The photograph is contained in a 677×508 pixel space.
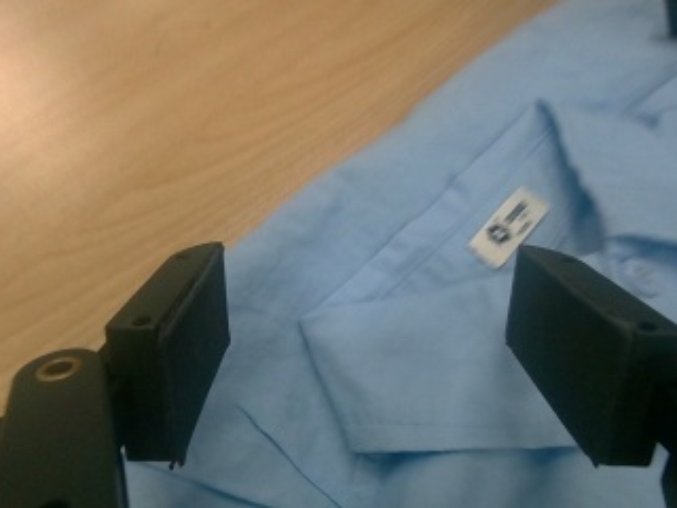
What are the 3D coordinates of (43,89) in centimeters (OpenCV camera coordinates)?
(-11.9, -6.6, 18.0)

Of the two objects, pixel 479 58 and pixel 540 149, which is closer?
pixel 540 149

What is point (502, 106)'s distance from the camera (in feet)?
0.60

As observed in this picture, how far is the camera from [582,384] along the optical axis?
77mm

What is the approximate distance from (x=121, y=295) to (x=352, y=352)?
0.239ft

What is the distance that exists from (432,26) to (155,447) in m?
0.22

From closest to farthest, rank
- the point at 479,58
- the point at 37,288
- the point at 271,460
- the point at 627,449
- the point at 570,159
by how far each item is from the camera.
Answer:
the point at 627,449, the point at 271,460, the point at 37,288, the point at 570,159, the point at 479,58

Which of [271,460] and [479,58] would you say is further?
[479,58]

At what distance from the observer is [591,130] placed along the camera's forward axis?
0.18 meters

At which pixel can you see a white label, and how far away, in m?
(508,225), 0.152 m

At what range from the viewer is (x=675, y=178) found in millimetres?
161

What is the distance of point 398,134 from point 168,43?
11.5 cm

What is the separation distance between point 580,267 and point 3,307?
15.4 cm

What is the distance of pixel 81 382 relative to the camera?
0.06 metres

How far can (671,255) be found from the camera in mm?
129

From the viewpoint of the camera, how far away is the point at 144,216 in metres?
0.15

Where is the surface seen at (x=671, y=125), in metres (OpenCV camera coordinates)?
(0.132, -0.051, 0.183)

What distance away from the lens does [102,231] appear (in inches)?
5.91
